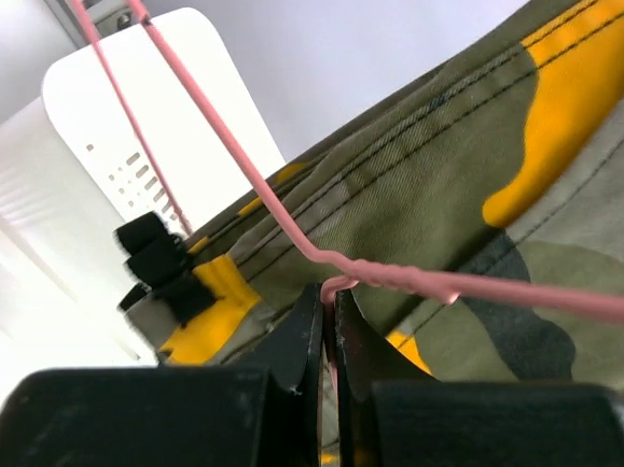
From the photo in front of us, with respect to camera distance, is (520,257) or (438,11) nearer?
(520,257)

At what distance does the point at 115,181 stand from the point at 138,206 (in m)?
0.025

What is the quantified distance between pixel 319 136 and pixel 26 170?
0.380 metres

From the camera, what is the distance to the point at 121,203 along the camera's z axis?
31.2 cm

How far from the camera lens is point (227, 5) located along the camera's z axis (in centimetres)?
53.4

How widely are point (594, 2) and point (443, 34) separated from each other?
0.416 metres

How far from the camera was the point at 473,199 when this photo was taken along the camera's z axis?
0.481ft

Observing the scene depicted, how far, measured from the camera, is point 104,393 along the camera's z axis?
0.111 feet

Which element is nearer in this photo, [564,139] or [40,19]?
[564,139]

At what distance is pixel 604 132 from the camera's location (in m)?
0.139

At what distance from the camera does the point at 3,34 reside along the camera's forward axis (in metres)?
0.438

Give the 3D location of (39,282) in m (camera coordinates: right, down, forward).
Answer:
(-0.264, 0.047, 0.410)

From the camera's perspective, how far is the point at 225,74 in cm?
50.8

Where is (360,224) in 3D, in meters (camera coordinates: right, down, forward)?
(0.017, -0.003, 0.146)

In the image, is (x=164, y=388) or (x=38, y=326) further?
(x=38, y=326)

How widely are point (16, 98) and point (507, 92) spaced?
18.84 inches

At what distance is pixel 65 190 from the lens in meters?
0.321
